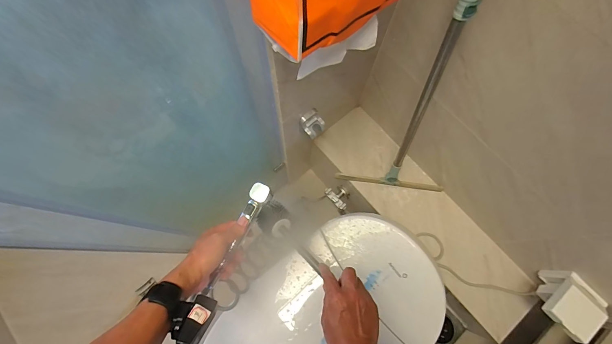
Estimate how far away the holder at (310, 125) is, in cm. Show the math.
Endpoints: (304, 113), (319, 135)
Physical size ≈ 6.6 cm
Size in the image = sqrt((319 - 304)^2 + (135 - 113)^2) = 27 px
Focal length ≈ 300 px
Distance = focal length * physical size / size in the image = 300 * 6.6 / 27 = 73.3 cm
